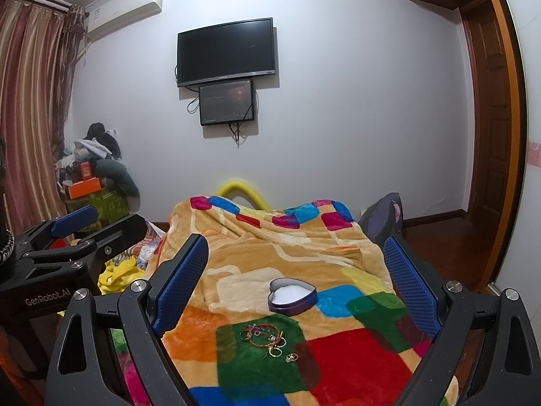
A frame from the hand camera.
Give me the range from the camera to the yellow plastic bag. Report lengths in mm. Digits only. 522
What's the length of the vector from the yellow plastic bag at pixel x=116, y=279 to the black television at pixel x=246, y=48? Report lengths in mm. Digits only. 1519
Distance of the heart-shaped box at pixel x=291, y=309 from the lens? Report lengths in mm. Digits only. 385
